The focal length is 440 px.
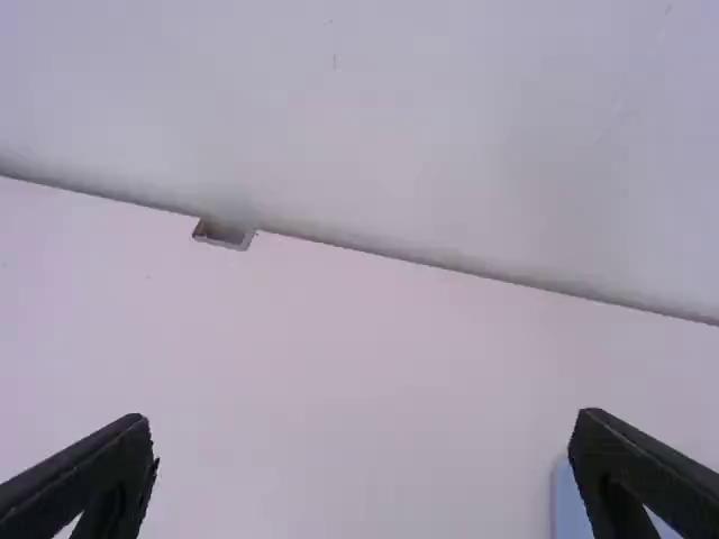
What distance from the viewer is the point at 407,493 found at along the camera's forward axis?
13.74 inches

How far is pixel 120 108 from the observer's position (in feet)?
1.379

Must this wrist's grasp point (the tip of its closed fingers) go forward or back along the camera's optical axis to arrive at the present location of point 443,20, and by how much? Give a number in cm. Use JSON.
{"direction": "forward", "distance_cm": 19.7}

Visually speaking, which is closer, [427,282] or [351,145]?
[351,145]

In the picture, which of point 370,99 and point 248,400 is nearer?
point 370,99

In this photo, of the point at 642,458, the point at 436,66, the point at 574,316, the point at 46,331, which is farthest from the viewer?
the point at 574,316

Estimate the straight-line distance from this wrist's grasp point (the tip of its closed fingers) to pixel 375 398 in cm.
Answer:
30.7

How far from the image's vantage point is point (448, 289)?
463mm

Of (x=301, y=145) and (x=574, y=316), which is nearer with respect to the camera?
(x=301, y=145)

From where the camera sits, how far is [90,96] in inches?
16.43

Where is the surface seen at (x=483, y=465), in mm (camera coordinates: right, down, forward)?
(102, 159, 365)

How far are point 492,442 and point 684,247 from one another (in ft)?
0.832

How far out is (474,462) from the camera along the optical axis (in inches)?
14.40

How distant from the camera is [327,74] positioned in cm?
34.3

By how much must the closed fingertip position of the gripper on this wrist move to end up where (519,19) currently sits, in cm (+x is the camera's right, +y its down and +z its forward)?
(10.1, -19.9, 18.5)

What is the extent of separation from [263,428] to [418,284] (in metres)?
0.208

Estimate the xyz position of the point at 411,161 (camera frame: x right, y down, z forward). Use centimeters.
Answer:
(4.5, -10.2, 39.4)

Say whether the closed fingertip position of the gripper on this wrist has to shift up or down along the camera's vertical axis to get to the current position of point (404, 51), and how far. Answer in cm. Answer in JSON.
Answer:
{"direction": "up", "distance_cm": 19.5}

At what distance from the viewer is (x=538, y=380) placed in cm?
41.1

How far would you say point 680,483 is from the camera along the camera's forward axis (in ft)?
0.208

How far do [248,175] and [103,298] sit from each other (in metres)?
0.188

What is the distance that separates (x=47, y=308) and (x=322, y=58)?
0.348m

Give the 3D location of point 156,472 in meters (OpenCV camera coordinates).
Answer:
(-0.161, 0.156, 0.344)

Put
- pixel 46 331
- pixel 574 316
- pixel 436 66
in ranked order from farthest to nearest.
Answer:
pixel 574 316 → pixel 46 331 → pixel 436 66

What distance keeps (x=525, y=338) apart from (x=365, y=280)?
0.170 meters

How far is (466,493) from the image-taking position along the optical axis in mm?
352

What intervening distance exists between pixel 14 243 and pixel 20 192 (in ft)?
0.250
